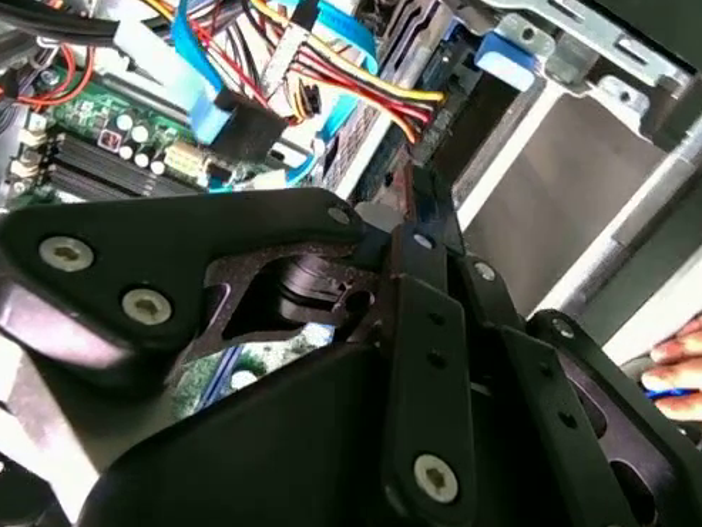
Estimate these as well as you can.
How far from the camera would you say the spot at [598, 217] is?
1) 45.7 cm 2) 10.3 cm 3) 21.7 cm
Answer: 3)
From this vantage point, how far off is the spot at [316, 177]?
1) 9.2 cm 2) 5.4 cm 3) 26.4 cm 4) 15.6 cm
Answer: 3)
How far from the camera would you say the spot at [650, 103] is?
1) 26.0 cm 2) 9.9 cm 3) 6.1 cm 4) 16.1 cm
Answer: 4)
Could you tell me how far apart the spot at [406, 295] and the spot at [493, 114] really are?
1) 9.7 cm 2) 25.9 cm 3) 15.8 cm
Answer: 1)
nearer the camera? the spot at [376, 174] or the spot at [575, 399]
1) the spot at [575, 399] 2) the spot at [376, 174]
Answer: 1)
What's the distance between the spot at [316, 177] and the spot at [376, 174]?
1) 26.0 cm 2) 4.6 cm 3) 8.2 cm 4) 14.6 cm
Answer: 3)
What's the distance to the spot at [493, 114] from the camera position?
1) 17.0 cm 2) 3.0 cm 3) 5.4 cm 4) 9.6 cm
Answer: 1)
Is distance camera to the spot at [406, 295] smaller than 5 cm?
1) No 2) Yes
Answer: 1)
